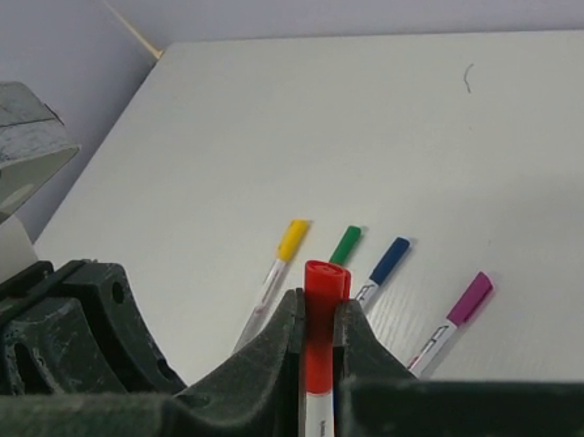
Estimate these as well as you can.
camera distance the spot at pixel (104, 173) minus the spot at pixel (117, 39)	-10.4 centimetres
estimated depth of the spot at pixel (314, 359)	14.8 centimetres
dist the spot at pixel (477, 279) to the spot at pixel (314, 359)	23.7 centimetres
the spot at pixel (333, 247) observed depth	43.9 centimetres
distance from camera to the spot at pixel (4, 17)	68.0 centimetres
